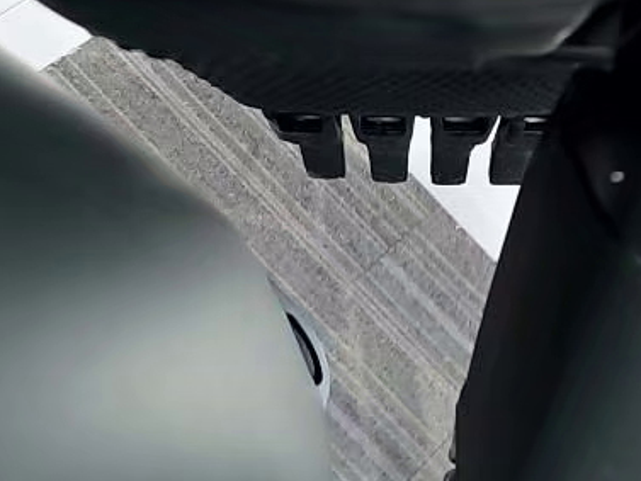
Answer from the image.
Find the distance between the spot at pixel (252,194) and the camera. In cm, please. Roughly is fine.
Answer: 67 cm
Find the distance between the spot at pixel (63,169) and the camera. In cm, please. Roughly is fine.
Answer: 10 cm
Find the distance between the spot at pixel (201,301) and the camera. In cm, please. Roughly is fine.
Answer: 11 cm
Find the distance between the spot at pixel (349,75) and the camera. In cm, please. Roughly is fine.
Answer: 7 cm
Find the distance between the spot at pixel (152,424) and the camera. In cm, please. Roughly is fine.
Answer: 8 cm
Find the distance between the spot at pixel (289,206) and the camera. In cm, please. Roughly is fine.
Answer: 67 cm
